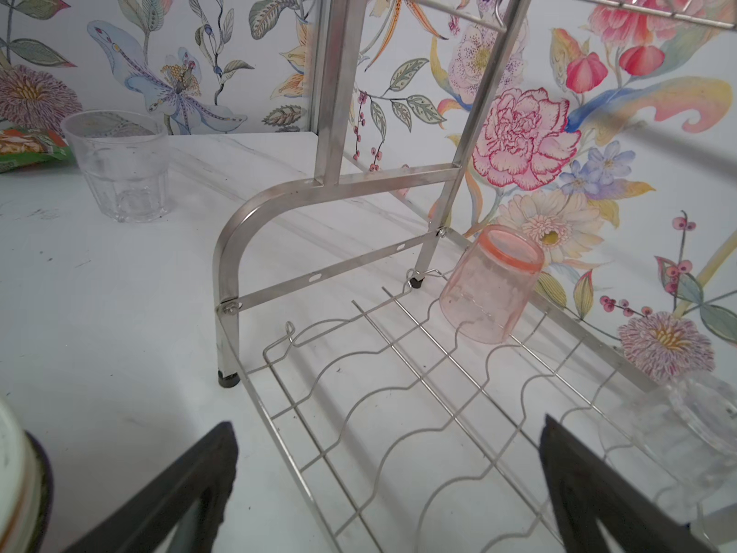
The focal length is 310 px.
Question: what is distance between the pink tumbler near <490, 284> and pixel <225, 461>
Report lengths in cm. Tell me briefly.
Answer: Best guess: 20.7 centimetres.

Question: the depth at the pink tumbler near <490, 284>? Report lengths in cm. Tell me briefly.
Answer: About 24.2 centimetres.

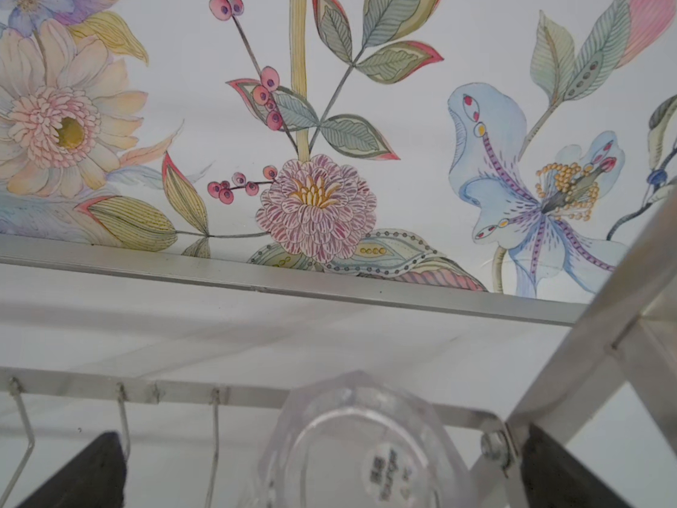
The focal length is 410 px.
Question: what is distance between pixel <298, 2> and pixel <602, 228>
Report lengths in cm. Tell me briefly.
Answer: Best guess: 28.3 centimetres.

Question: the depth at pixel <43, 249>? Report lengths in cm. Tell me briefly.
Answer: About 30.0 centimetres.

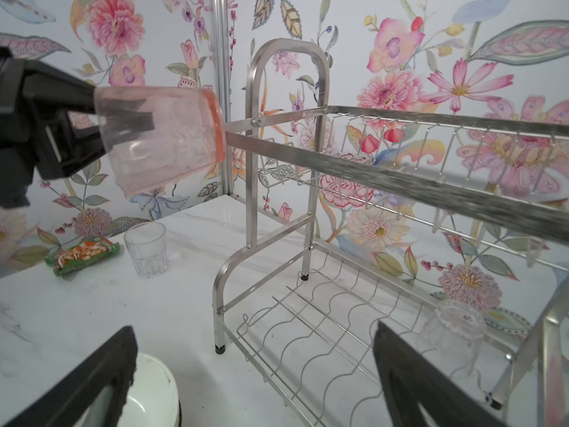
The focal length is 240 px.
Question: what is distance between the green-orange food packet near <84, 254> and the pink tumbler near <162, 139>
Report lengths in cm. Tell me briefly.
Answer: Best guess: 52.4 centimetres.

Question: the depth at the pink tumbler near <162, 139>? Report lengths in cm. Tell me briefly.
Answer: About 15.3 centimetres.

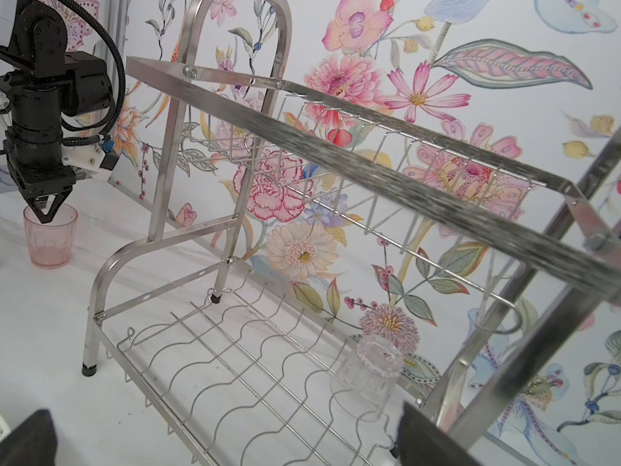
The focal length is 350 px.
Question: what is distance between the chrome dish rack near <361, 180> and pixel <470, 81>
Report lengths in cm. Tell me briefly.
Answer: Best guess: 42.7 centimetres.

Question: the depth at the chrome dish rack near <361, 180>? Report lengths in cm. Tell me briefly.
Answer: About 17.5 centimetres.

